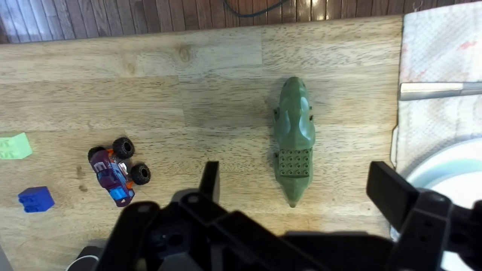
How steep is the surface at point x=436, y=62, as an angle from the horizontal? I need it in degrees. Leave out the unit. 8
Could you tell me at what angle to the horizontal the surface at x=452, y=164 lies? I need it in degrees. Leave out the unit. 6
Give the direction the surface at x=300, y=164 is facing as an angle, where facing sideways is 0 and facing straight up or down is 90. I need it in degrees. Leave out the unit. 87
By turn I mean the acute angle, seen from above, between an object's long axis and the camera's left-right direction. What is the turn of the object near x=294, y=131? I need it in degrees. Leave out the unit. 87
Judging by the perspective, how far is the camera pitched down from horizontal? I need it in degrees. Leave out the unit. 67
